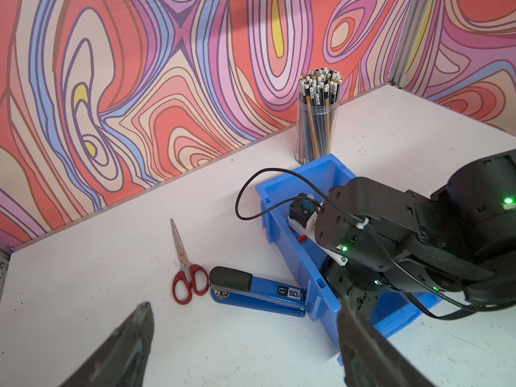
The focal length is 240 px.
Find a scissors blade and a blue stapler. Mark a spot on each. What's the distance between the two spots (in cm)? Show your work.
Scissors blade: at (174, 230), depth ≈ 49.0 cm
Blue stapler: at (237, 288), depth ≈ 34.0 cm
Gap in the image plane ≈ 14.4 cm
Depth gap = 49.0 - 34.0 = 15.0 cm
Total distance = sqrt(gap in the image plane^2 + depth gap^2) = sqrt(14.4^2 + 15.0^2) = 20.8 cm
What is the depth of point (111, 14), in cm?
40.0
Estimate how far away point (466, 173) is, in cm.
19.8
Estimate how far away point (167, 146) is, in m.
0.58
